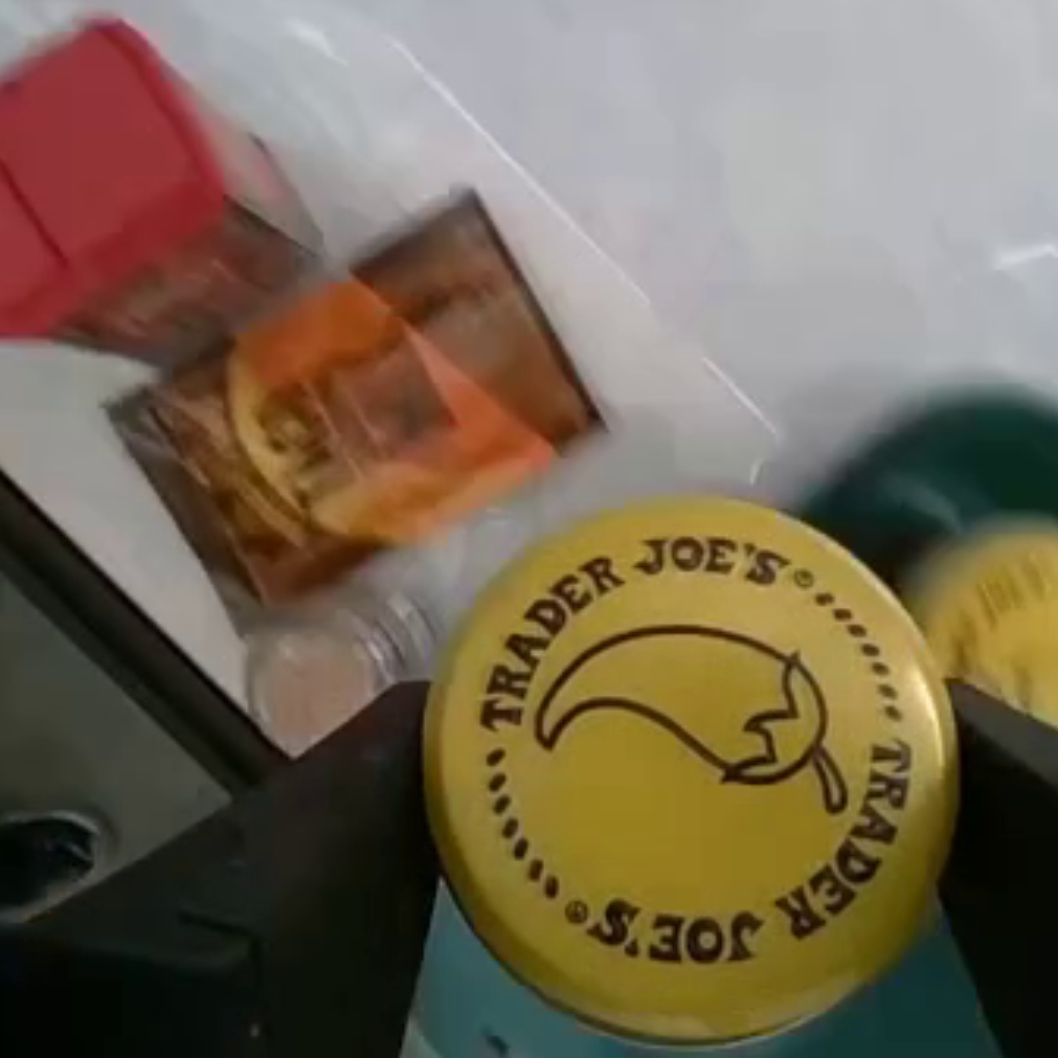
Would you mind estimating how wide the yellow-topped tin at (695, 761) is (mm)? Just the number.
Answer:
47
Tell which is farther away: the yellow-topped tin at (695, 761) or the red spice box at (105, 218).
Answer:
red spice box
